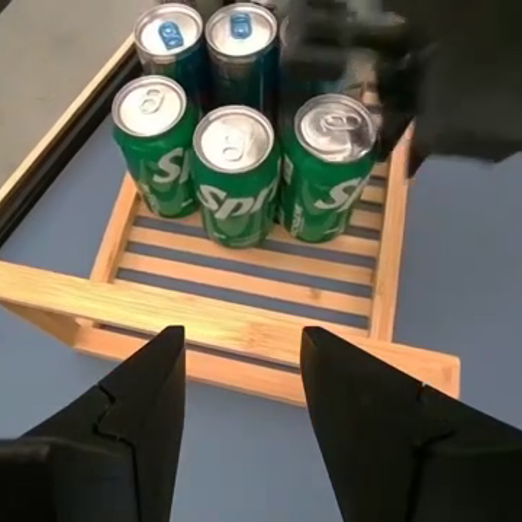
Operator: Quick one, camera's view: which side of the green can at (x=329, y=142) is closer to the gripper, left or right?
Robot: Left
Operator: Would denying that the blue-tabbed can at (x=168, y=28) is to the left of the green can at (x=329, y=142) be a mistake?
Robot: Yes
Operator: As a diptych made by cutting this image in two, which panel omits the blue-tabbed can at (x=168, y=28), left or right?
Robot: Right
